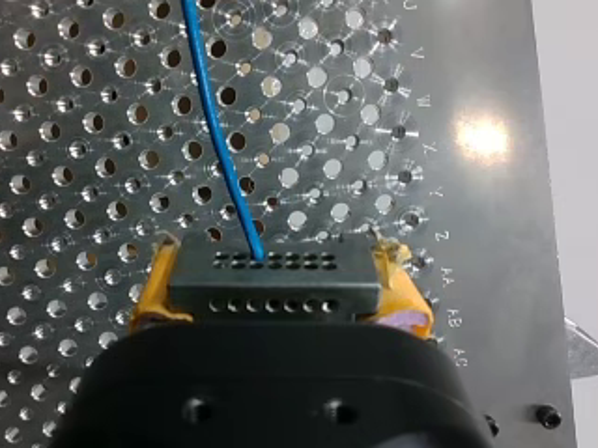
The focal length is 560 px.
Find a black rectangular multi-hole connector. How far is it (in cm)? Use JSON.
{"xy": [314, 280], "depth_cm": 11.1}
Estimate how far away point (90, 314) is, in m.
0.277
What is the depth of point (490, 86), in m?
0.254
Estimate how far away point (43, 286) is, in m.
0.273
